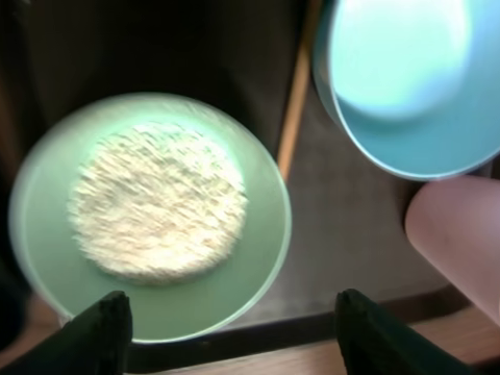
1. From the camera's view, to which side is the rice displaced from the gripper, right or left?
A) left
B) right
A) left
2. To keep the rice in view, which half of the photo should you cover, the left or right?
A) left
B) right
B) right
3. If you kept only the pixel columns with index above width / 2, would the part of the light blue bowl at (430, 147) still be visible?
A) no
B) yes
B) yes
